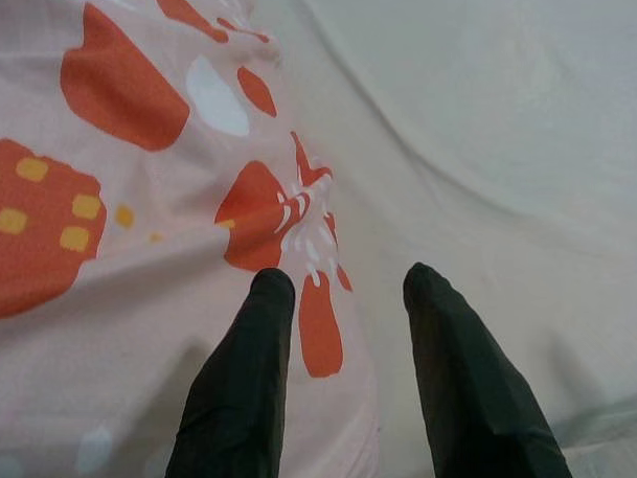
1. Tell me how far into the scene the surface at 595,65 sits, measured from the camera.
53.2 centimeters
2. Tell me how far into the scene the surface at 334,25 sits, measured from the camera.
55.8 centimeters
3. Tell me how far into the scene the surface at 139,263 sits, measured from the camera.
15.5 centimeters
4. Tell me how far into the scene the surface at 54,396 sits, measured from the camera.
12.6 centimeters
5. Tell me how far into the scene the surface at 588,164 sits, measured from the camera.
43.5 centimeters
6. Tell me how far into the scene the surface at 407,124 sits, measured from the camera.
45.6 centimeters
